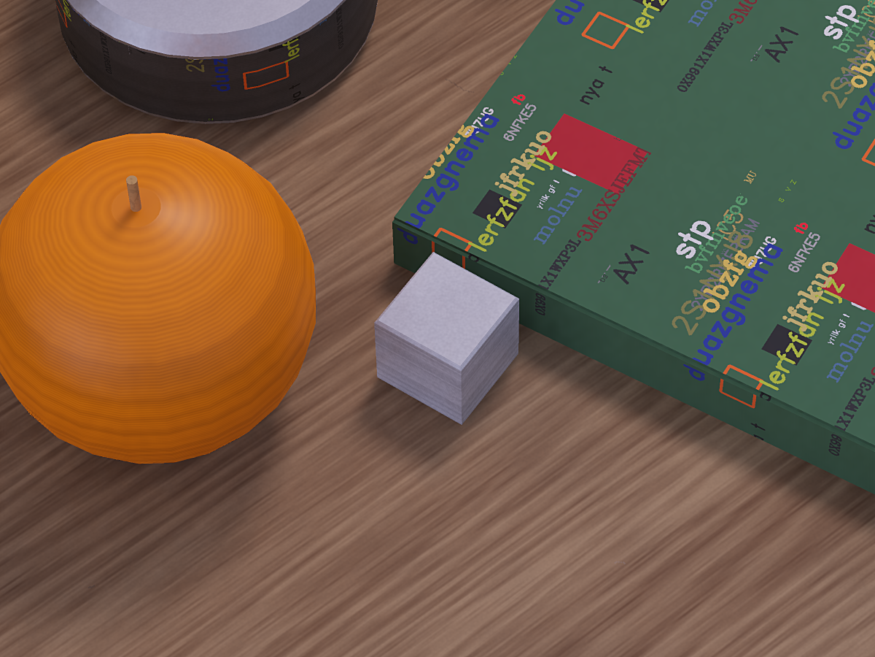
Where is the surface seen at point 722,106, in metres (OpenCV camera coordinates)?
(0.072, -0.056, 0.759)

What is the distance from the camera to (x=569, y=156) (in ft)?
2.463

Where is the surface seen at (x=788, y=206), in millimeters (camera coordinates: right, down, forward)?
(86, -30, 741)

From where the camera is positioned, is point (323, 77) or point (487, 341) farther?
point (323, 77)

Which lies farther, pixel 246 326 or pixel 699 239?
pixel 699 239

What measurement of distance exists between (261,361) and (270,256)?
24mm

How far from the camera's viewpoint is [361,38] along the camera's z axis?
0.786 metres

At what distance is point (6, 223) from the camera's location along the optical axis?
69.5 centimetres

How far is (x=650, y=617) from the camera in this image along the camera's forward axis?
698mm

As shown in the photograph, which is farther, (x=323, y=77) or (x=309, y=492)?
(x=323, y=77)

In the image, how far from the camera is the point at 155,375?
673 millimetres

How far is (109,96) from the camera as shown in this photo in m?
0.787

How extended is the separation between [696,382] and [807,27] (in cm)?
10.9

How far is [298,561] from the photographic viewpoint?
0.708m

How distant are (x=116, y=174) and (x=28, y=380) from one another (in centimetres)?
5.1

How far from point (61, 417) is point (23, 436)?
1.74 inches

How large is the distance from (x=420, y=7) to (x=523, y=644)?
194mm

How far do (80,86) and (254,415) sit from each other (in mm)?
137

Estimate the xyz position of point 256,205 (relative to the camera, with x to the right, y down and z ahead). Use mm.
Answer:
(-41, -28, 688)

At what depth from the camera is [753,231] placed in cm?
73.7

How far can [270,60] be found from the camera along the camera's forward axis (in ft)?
2.495
